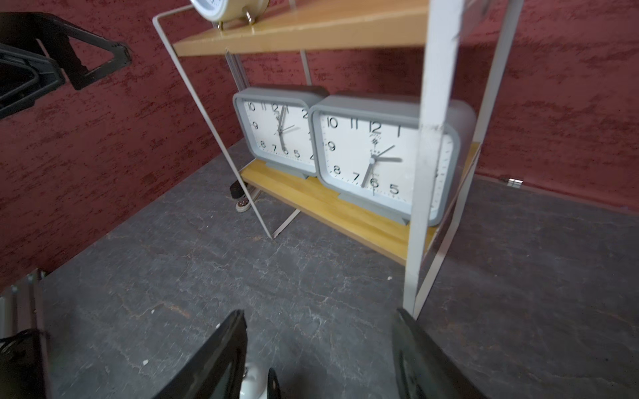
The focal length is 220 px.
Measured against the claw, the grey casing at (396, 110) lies right.
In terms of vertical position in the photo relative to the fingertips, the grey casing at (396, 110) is further up.
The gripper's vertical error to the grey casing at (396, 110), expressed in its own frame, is 0.063 m up.
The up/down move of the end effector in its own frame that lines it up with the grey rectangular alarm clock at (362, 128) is 0.046 m up.
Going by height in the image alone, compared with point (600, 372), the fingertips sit higher.
